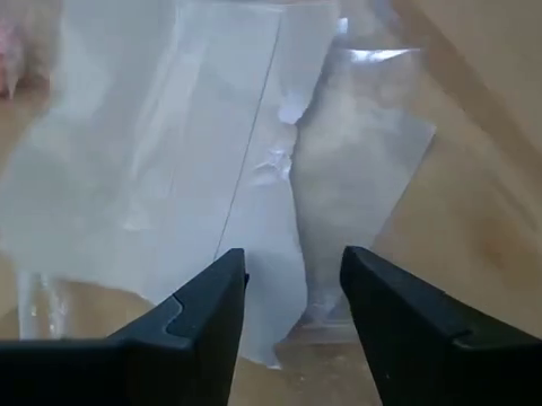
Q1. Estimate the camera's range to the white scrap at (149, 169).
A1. Somewhere near 138 millimetres.

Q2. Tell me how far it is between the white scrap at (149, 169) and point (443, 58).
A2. About 104 millimetres, straight-line.

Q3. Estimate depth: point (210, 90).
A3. The camera is 128 millimetres from point (210, 90).

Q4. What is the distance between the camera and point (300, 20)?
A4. About 118 millimetres from the camera.

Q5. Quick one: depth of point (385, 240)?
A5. Roughly 107 millimetres from the viewpoint.

